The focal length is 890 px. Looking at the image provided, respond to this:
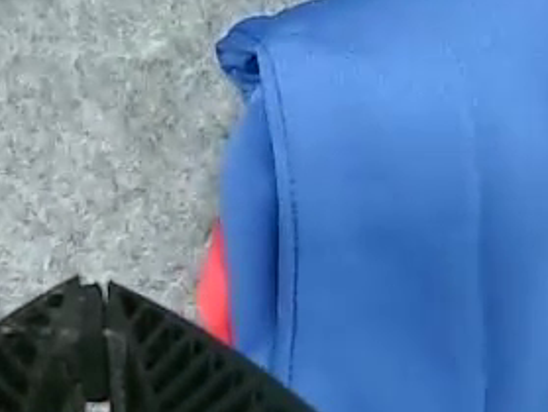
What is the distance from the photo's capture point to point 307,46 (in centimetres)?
17.2

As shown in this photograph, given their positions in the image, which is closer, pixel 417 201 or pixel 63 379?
pixel 63 379

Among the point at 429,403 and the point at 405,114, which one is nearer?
the point at 405,114

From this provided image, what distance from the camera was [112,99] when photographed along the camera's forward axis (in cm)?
22.0

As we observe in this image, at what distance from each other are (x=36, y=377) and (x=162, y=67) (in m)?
0.125

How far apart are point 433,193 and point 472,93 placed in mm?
22

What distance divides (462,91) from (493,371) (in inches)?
2.49

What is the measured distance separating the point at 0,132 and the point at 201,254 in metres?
0.063

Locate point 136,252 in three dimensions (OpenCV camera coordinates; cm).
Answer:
(-3.6, 1.2, 23.5)

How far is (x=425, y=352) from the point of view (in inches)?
7.76

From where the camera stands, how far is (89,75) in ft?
0.710

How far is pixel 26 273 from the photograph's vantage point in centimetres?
22.8

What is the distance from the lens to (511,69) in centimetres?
18.9

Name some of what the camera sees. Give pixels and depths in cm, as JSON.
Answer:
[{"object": "blue shirt", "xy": [488, 281], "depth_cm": 19.6}]

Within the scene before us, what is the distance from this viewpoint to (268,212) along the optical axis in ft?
0.586

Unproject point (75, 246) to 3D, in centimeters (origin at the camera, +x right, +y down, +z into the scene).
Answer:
(-5.2, 1.1, 23.0)

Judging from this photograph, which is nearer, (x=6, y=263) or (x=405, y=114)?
(x=405, y=114)

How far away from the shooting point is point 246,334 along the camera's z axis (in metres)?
0.194
